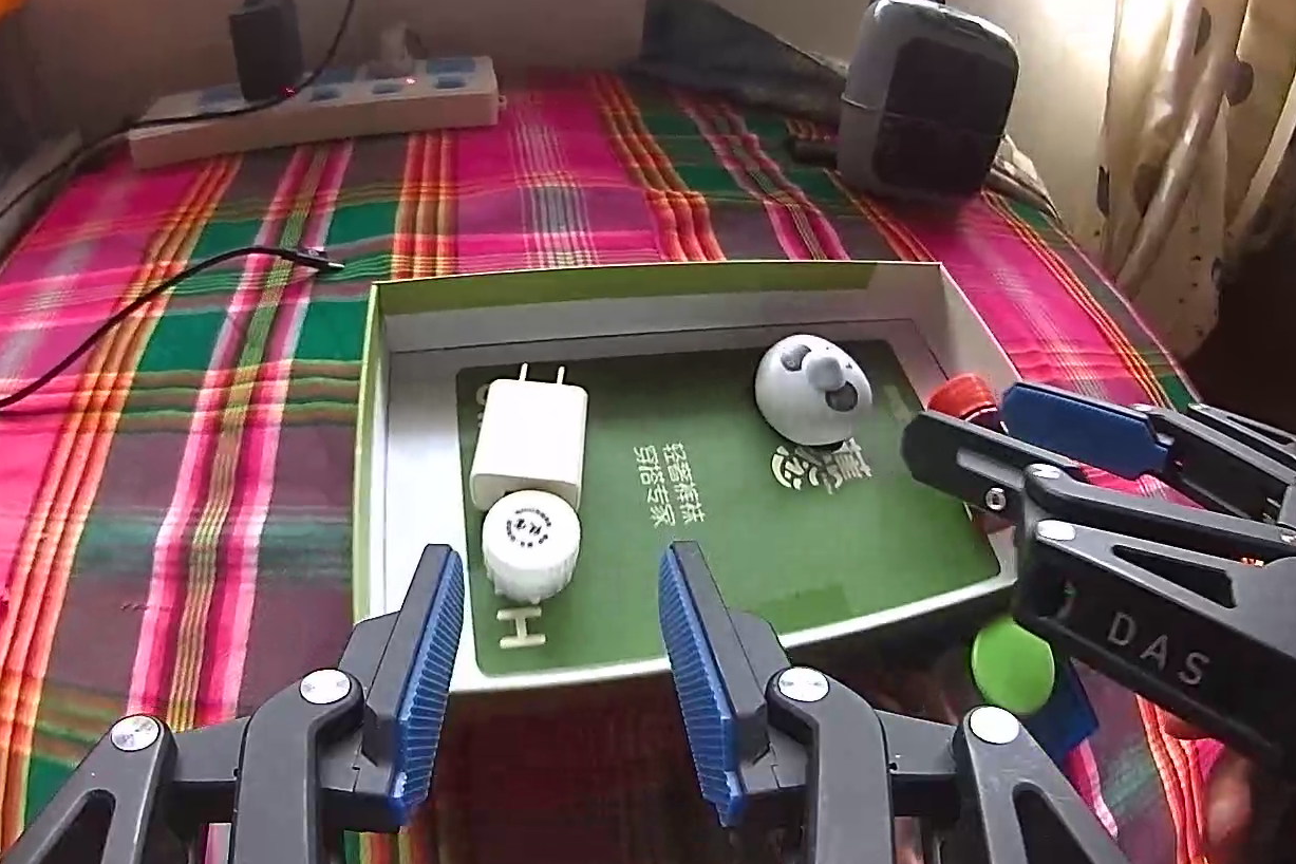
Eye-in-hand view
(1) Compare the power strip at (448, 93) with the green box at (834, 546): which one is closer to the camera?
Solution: Closer: the green box
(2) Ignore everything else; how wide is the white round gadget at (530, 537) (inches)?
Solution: Probably around 1.0in.
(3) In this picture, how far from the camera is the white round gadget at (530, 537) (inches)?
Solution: Estimated at 6.9in.
